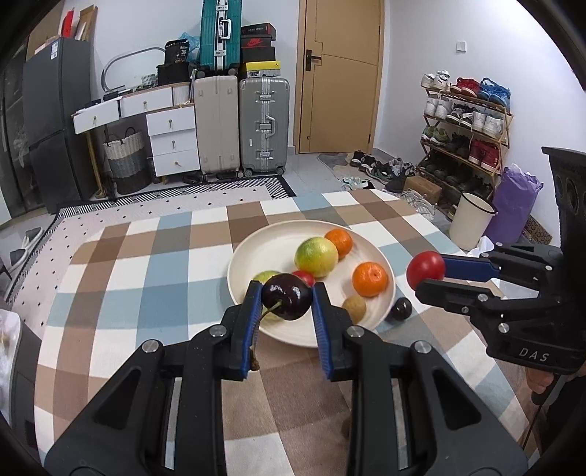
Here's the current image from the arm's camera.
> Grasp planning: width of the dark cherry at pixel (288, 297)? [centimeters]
2.7 cm
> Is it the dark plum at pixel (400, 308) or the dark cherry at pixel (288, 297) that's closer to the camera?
The dark cherry
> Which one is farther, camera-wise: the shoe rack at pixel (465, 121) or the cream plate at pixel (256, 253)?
The shoe rack
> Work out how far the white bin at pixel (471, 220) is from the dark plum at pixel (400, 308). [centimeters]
116.4 cm
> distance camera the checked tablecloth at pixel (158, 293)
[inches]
9.7 in
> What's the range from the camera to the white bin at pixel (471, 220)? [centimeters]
94.8 cm
